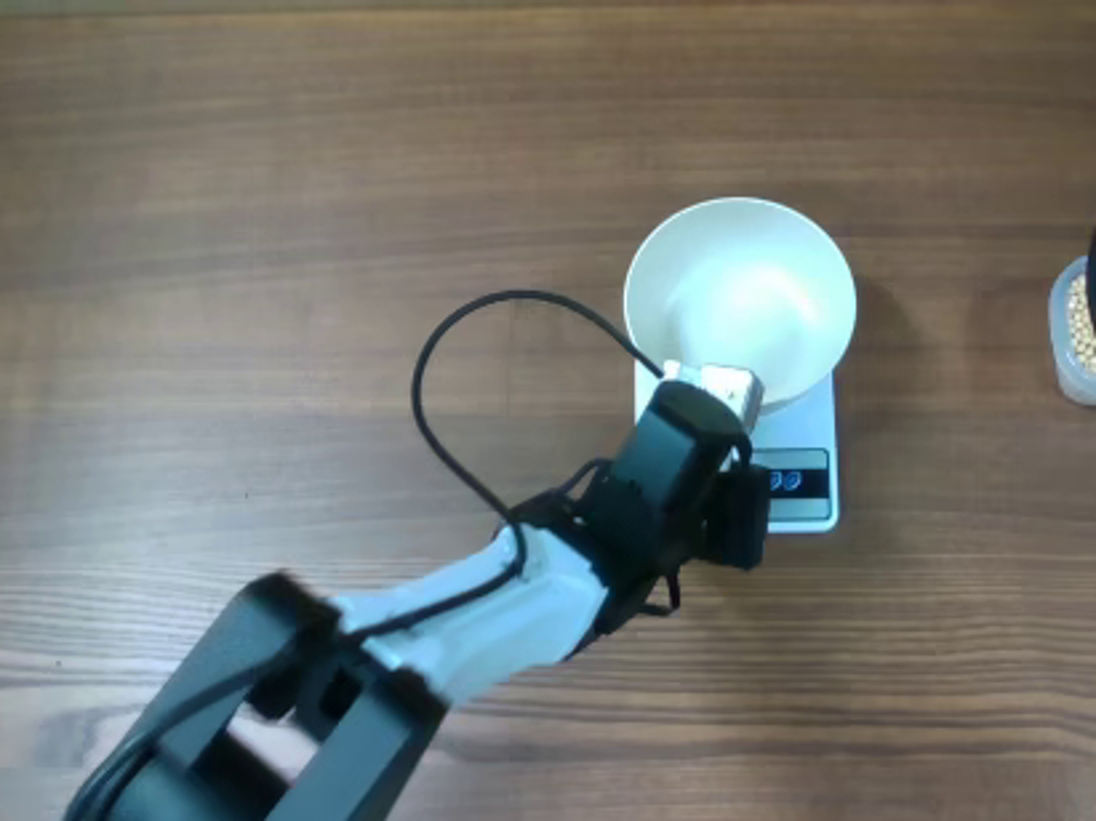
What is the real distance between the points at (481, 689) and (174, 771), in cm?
14.4
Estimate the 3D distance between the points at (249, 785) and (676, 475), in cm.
29.3
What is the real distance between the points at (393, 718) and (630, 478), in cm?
26.7
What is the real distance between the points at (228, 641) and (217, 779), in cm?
5.2
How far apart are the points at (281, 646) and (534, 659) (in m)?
0.17
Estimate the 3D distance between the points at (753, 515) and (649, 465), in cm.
13.4
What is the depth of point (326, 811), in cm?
44.4
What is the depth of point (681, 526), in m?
0.75
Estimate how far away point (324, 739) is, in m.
0.49
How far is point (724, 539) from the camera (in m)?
0.81
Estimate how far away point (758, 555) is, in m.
0.80
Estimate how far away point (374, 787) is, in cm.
44.4
